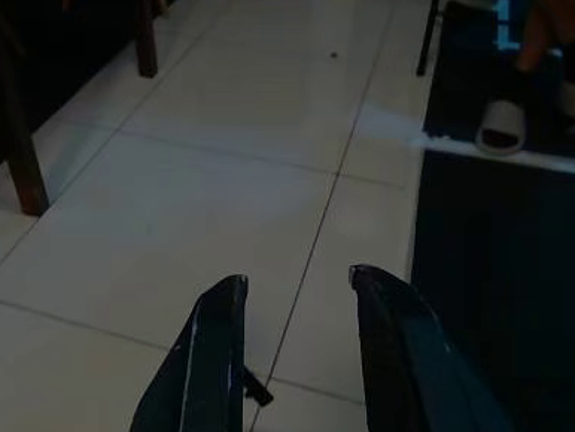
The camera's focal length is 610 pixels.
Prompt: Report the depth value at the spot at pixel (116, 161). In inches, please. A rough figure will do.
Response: Roughly 49 in.

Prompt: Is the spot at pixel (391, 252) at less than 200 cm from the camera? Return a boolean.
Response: True

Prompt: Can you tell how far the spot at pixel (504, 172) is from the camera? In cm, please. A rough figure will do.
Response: Depth: 128 cm.

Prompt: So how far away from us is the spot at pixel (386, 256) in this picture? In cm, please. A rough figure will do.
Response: Roughly 108 cm.

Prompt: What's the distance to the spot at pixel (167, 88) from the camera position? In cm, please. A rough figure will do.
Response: About 146 cm.

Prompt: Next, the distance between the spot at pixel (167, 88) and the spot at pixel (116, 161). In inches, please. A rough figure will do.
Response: Straight line: 12 in.

